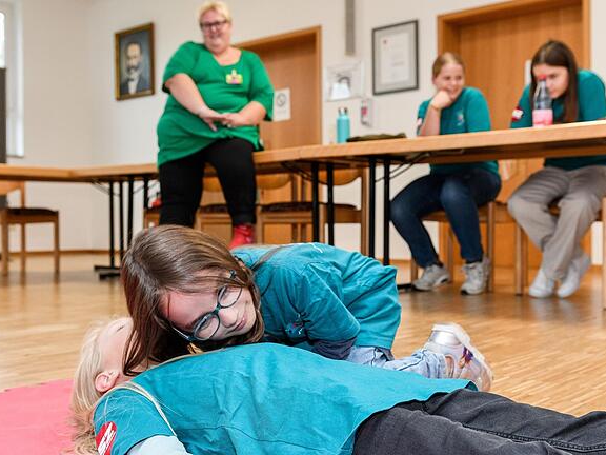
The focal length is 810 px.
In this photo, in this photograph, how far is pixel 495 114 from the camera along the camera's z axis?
5.47 meters

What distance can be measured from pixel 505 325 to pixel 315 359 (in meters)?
1.52

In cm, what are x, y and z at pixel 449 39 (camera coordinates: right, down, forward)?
(101, -129, 558)

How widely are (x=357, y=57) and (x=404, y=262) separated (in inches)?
61.3

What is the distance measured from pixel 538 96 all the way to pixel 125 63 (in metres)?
5.53

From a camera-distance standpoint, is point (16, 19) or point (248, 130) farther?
point (16, 19)

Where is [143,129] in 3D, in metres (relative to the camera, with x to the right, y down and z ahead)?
(-1.51, -0.93, 7.67)

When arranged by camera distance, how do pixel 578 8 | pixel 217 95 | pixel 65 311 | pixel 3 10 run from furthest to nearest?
pixel 3 10, pixel 578 8, pixel 217 95, pixel 65 311

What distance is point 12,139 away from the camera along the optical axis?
7656 millimetres

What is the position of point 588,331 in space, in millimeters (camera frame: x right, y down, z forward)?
(805, 292, 2297)

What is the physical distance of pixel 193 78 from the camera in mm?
3448

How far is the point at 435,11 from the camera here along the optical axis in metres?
5.56

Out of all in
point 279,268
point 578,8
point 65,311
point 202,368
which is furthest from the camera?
point 578,8

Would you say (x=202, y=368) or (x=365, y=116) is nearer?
(x=202, y=368)

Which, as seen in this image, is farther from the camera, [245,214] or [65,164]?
[65,164]

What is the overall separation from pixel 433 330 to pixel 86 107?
7.30 metres

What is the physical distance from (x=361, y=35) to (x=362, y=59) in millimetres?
184

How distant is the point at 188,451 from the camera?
101 cm

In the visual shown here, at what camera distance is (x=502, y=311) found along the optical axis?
282cm

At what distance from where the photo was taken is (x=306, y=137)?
6.45 m

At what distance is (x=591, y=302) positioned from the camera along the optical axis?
3.07 meters

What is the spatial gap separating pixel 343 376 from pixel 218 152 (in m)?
2.50

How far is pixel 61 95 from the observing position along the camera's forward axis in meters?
8.01
